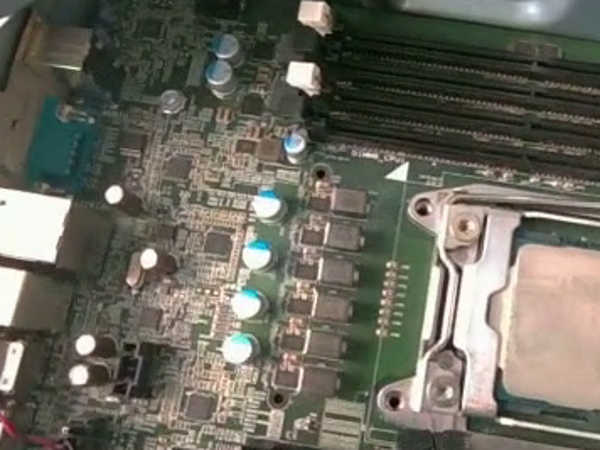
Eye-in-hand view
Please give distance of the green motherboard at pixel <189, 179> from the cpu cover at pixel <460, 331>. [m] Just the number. 0.092
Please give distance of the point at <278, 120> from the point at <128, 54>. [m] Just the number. 0.053
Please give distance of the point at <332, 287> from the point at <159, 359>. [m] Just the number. 0.053
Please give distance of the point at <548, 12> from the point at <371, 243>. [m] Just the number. 0.090
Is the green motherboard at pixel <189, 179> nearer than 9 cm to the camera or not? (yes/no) No
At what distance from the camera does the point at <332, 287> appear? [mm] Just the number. 194
